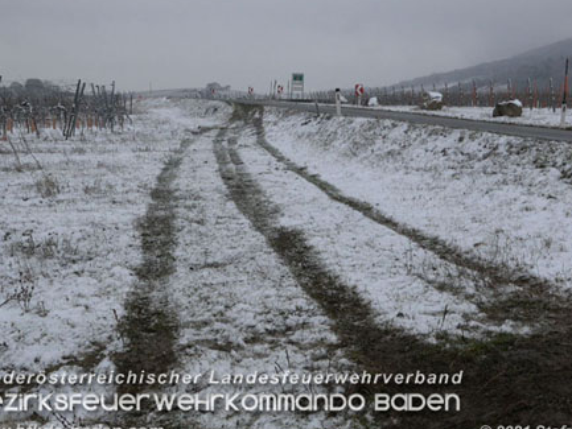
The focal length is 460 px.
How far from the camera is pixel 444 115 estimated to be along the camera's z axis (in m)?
24.9

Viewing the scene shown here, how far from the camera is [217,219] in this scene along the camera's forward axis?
10150 mm

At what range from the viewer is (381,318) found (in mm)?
5613

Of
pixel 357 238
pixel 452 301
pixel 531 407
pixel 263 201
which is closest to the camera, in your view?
pixel 531 407

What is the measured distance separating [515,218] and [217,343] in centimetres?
710

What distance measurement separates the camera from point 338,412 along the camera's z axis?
12.8 feet

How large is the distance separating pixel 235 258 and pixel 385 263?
2.42m

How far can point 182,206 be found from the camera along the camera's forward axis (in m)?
11.4

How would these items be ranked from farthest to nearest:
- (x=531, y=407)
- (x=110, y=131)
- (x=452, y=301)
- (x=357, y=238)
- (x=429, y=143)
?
(x=110, y=131) > (x=429, y=143) > (x=357, y=238) > (x=452, y=301) > (x=531, y=407)

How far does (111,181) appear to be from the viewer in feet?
46.4

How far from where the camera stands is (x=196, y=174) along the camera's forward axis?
51.9 feet

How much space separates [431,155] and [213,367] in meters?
12.6

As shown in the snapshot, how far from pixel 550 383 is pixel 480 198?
7.66m

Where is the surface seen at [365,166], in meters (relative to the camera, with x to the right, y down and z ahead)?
(2.79, -1.69, 16.69)

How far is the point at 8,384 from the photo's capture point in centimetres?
426

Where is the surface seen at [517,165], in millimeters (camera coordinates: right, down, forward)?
(5903, -1257, 12261)

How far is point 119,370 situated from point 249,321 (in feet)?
5.29

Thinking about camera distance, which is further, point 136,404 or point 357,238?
point 357,238

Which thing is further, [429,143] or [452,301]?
[429,143]

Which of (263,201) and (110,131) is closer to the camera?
(263,201)

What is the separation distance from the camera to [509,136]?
46.3 feet

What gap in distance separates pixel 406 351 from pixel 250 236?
182 inches

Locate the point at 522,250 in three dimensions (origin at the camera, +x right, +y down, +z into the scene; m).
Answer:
(3.92, 0.59, 7.97)
